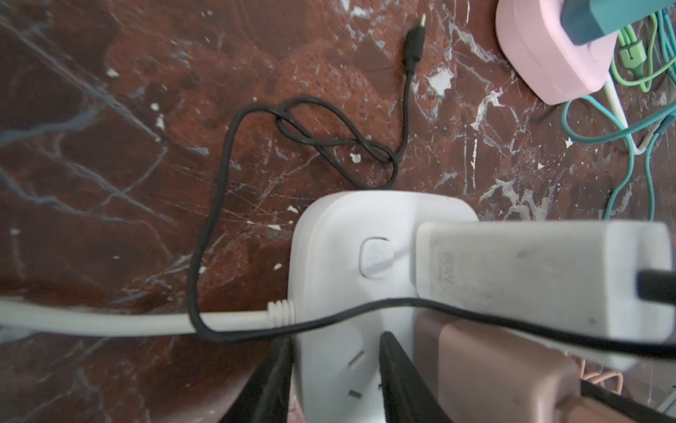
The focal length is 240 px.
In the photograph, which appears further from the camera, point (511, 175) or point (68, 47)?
point (511, 175)

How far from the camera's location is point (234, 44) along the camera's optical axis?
101 mm

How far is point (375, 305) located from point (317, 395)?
38mm

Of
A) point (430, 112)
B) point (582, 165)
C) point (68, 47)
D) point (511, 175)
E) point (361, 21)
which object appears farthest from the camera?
point (582, 165)

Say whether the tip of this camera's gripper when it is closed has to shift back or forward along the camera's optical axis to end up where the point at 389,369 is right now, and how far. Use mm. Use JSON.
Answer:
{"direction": "back", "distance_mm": 18}

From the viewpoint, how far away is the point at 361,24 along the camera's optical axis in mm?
126

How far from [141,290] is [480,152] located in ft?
0.66

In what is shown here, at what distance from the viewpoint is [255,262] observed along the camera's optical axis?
107mm

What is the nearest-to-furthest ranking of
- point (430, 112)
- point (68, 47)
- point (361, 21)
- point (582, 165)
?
1. point (68, 47)
2. point (361, 21)
3. point (430, 112)
4. point (582, 165)

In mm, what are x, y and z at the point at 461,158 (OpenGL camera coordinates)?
(83, 32, -158)

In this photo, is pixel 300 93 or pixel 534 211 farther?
pixel 534 211

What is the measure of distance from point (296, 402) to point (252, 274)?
63 mm

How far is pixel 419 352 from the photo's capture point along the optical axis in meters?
0.10

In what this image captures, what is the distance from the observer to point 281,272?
0.11 metres

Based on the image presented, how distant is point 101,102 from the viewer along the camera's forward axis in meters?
0.09

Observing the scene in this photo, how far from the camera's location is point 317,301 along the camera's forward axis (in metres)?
0.09

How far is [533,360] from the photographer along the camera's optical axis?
2.79 inches

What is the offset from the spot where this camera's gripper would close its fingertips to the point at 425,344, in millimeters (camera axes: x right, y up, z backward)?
(38, -2, -7)

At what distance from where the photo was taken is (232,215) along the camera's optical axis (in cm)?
10.3

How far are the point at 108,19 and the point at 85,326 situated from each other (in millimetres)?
102

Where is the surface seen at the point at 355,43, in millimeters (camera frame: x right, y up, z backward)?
(10, 82, -125)

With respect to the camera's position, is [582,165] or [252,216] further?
[582,165]

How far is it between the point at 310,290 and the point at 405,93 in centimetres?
11.2

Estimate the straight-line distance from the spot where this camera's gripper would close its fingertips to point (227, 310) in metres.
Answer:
0.05

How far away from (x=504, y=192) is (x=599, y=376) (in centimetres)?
20.7

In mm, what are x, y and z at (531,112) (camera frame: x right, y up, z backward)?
(155, 73, -189)

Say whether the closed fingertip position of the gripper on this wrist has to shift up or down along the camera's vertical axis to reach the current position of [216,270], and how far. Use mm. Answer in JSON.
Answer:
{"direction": "up", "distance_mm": 27}
